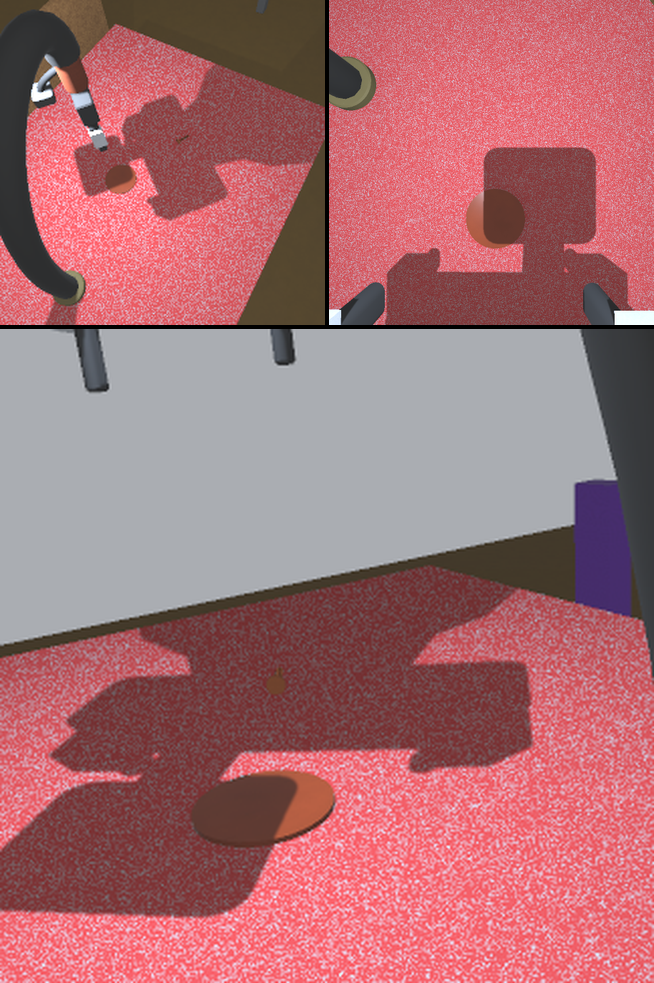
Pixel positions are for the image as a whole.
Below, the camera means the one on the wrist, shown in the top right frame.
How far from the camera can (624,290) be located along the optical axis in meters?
0.400

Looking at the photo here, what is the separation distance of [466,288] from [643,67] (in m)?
0.490

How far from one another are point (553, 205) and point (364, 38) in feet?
1.478

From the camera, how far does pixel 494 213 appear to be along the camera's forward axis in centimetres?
41.9

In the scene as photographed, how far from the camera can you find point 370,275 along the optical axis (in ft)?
1.403

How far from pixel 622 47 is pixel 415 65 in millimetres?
367

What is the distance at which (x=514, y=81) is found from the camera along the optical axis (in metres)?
0.438

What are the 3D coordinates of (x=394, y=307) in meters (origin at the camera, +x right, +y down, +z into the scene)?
(-0.166, 0.250, 0.421)

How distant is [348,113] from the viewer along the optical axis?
452 mm

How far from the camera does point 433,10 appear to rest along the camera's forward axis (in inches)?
17.98

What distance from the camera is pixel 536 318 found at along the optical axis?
406 millimetres

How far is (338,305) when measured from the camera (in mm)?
427

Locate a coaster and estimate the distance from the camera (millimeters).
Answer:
(495,218), 418 millimeters

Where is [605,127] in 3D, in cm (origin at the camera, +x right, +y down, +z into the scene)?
(19.8, -6.1, 42.3)

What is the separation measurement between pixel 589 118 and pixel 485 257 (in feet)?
0.986
